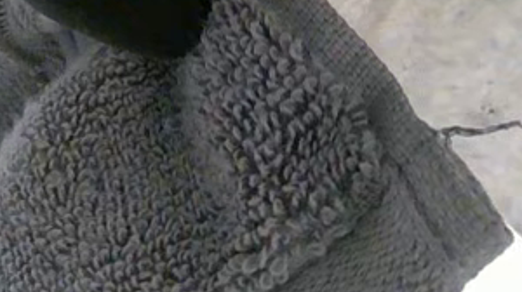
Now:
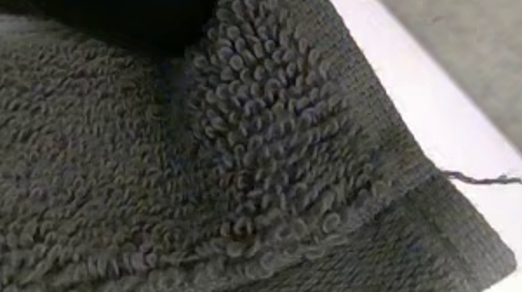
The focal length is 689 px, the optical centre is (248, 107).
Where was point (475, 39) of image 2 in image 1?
[492, 162]
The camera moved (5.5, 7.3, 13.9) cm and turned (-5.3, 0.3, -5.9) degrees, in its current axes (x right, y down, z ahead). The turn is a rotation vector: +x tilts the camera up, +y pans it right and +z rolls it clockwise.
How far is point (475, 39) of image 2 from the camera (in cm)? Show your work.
In image 1: (492, 162)
Lens distortion: small
Without the rotation = (492, 162) rotated by (5.3, -0.3, 5.9) degrees = (483, 123)
Parallax in y = 123 − 39 = 84 px
Pixels from centre = 123 − 107 = 16 px
Depth = (focal length × move down − pixels from centre × move ahead) ÷ parallax = (689 × 7.3 − 16 × 13.9) ÷ 84 = (5029.7 − 222.4) ÷ 84 = 4807.3 ÷ 84 = 57.2 cm
